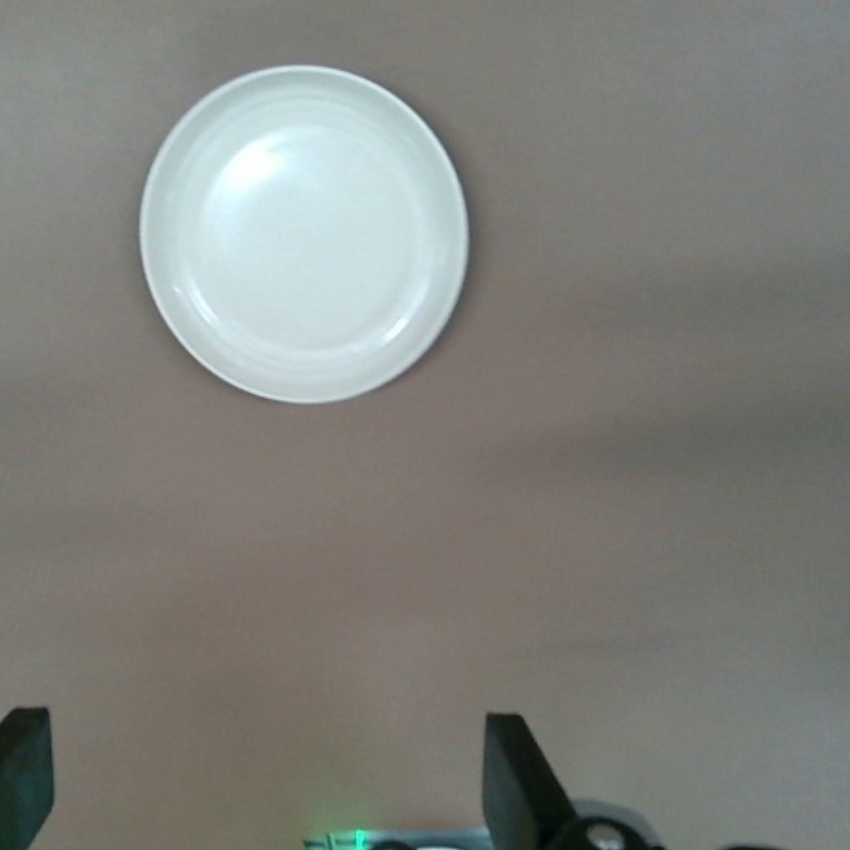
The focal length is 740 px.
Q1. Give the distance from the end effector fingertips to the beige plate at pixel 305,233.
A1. That's about 36.1 cm.

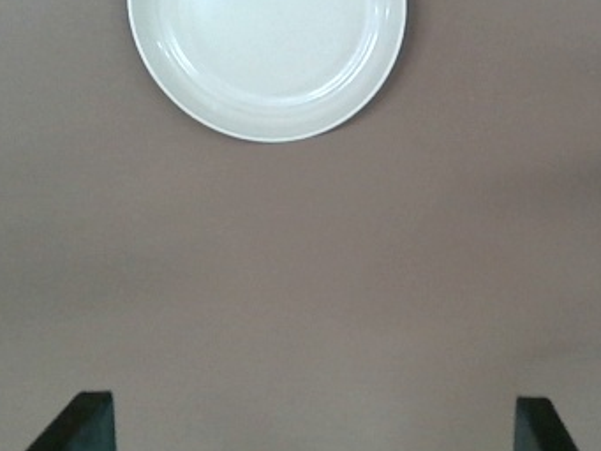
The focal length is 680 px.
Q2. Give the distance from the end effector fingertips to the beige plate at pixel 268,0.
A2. That's about 38.8 cm.

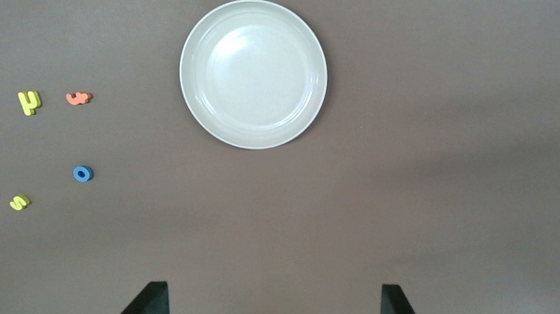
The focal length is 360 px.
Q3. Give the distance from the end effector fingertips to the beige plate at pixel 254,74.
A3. That's about 38.9 cm.

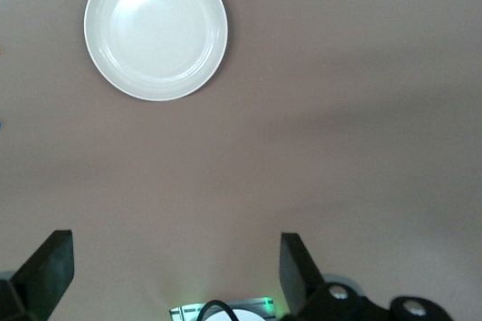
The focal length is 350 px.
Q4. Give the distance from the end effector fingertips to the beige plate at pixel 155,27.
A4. That's about 38.9 cm.

